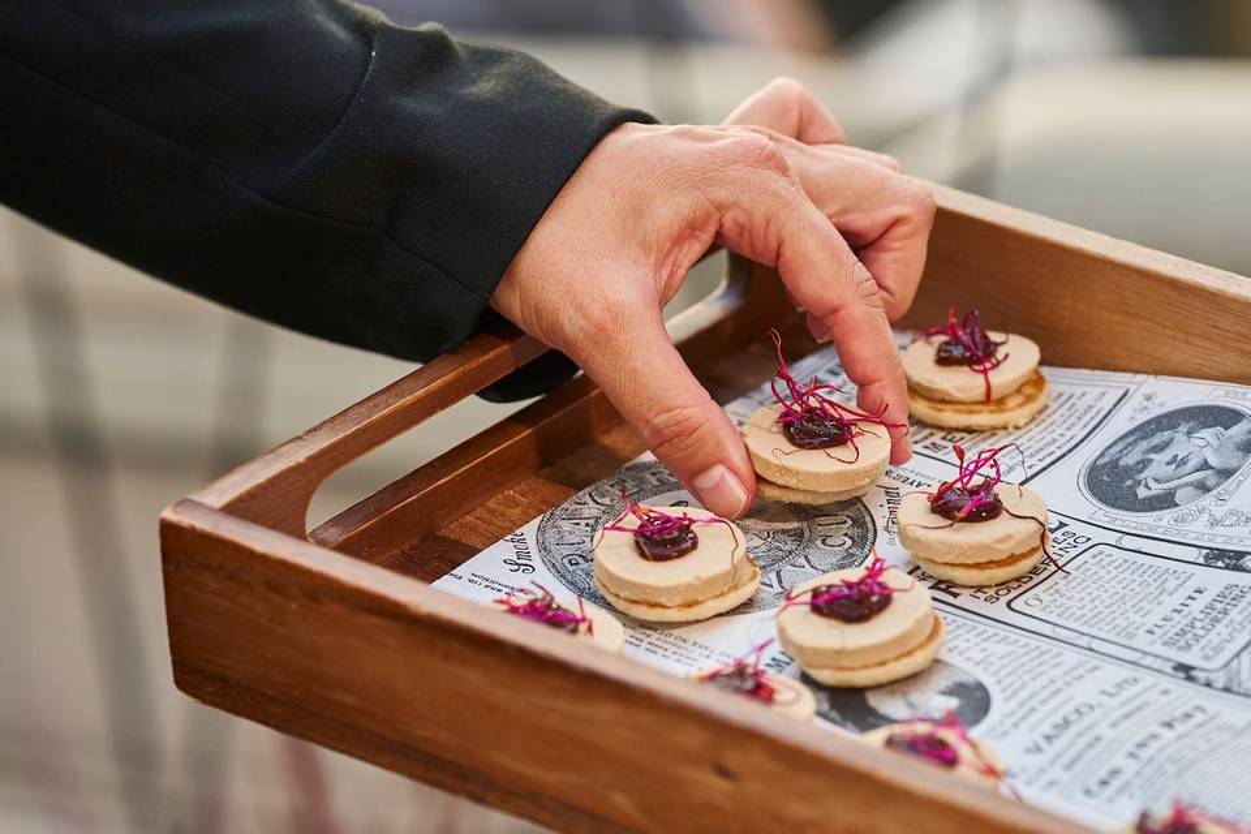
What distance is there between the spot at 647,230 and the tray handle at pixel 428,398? It comes to 0.064 m.
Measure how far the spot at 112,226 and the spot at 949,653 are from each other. 0.231 m
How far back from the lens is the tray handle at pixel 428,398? About 0.571 m from the camera.
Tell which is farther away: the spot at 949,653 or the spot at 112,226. The spot at 112,226 is farther.
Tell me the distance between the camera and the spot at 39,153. Around 0.598 m.
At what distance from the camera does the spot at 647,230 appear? It's roughly 0.576 m from the lens.
